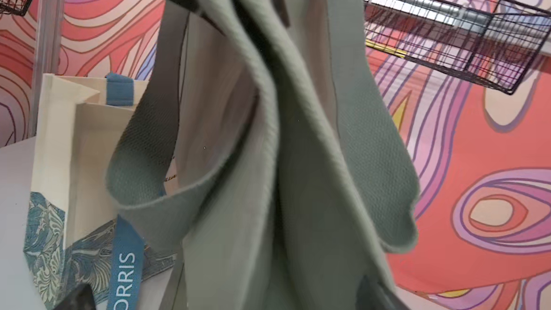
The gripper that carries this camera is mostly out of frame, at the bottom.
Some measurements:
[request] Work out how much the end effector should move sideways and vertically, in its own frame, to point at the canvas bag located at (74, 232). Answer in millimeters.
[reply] left: 177; down: 170
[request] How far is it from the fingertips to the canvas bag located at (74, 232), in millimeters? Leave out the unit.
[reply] 313
